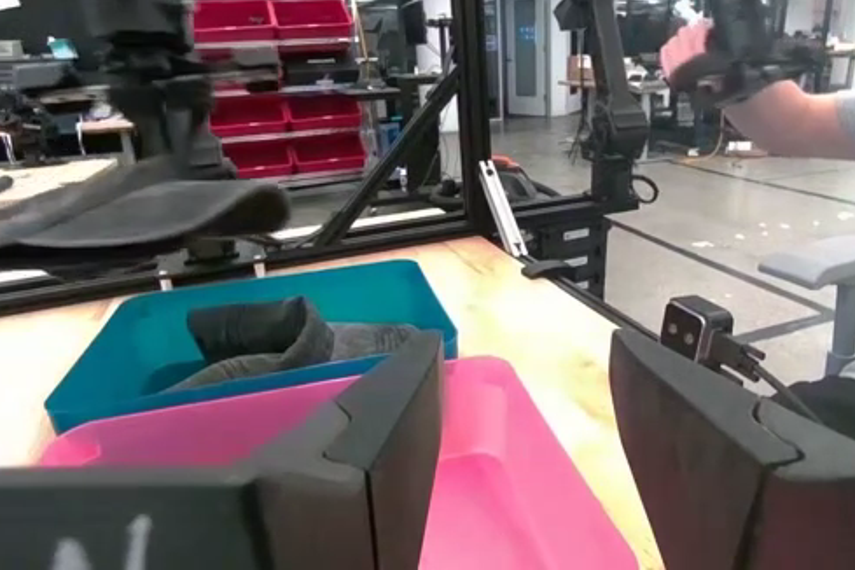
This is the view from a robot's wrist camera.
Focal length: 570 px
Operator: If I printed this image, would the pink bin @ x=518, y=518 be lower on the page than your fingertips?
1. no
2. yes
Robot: 2
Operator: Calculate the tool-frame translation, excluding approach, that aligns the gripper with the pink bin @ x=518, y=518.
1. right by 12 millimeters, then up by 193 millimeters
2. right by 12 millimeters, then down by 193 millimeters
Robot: 2
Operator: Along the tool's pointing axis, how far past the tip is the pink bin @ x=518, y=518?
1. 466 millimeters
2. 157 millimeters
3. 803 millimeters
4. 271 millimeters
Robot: 2
